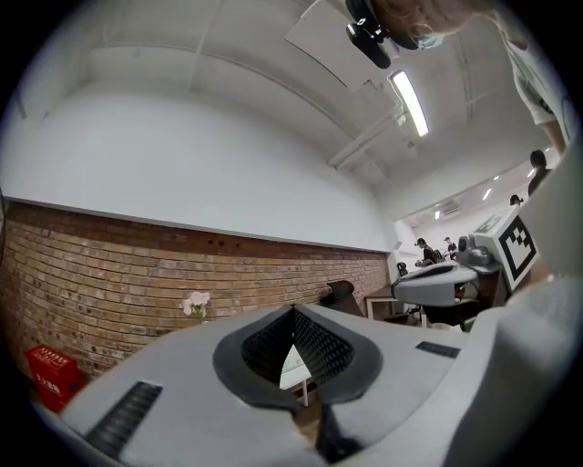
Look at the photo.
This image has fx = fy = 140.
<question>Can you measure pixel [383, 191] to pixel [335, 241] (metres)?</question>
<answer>The distance is about 2.59 m.</answer>
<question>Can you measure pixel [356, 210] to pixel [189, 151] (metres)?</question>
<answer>The distance is about 2.28 m.</answer>
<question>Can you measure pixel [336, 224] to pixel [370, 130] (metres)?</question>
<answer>The distance is about 1.50 m.</answer>
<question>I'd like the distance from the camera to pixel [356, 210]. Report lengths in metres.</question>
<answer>It's roughly 2.12 m from the lens.</answer>
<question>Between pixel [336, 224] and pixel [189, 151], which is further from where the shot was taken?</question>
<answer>pixel [336, 224]</answer>
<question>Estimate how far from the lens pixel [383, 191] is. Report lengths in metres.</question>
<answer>2.98 m or so.</answer>
